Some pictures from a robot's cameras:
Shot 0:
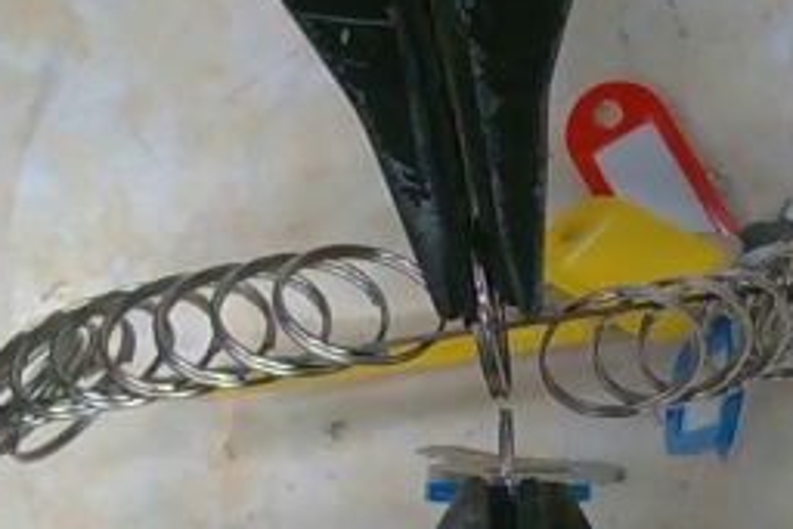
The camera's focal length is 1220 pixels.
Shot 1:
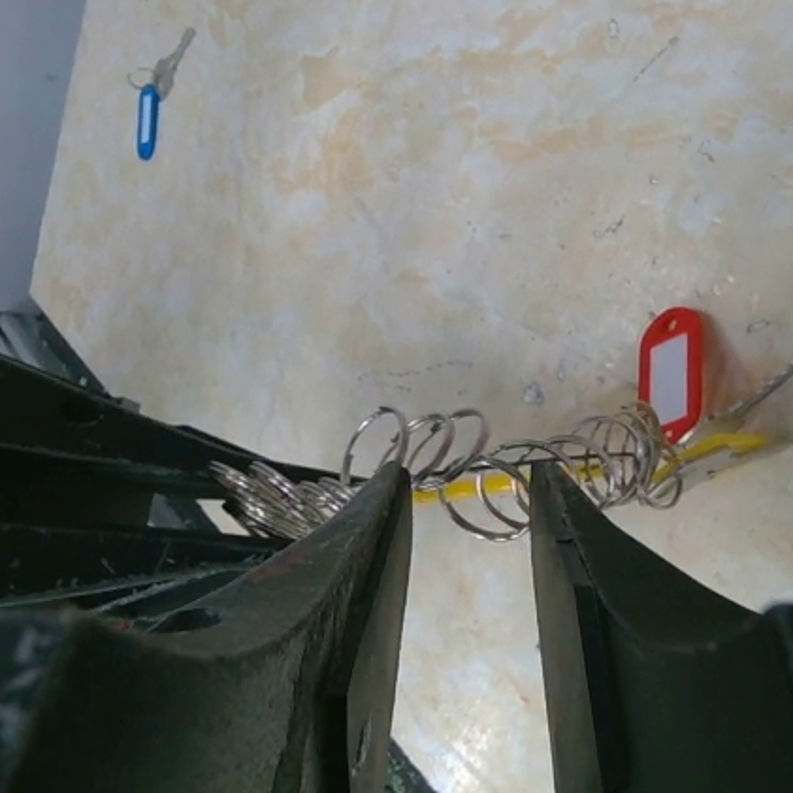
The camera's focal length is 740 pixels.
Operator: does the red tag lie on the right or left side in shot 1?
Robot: right
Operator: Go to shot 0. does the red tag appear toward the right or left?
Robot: right
